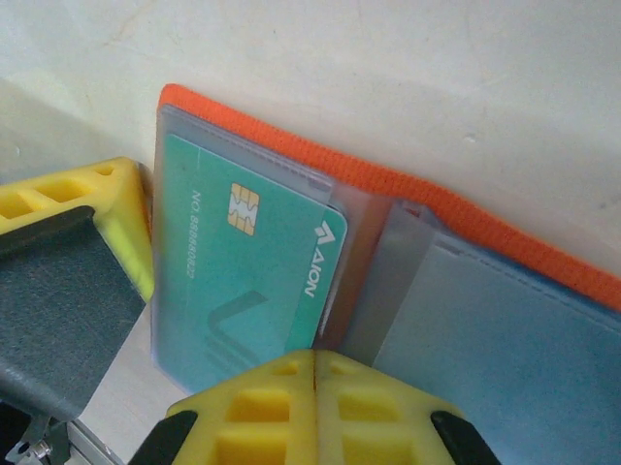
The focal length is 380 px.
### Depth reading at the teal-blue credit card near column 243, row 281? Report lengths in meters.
I'd estimate 0.099 metres.

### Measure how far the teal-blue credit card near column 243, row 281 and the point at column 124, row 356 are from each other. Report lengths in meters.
About 0.104 metres.

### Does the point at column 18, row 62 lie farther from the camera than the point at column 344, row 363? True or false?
true

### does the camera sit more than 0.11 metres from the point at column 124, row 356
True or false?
true

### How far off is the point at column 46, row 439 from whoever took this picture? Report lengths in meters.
Somewhere near 0.246 metres.

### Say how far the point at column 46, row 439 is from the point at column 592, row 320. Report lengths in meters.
Looks like 0.309 metres.

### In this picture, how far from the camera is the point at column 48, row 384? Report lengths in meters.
Approximately 0.086 metres.

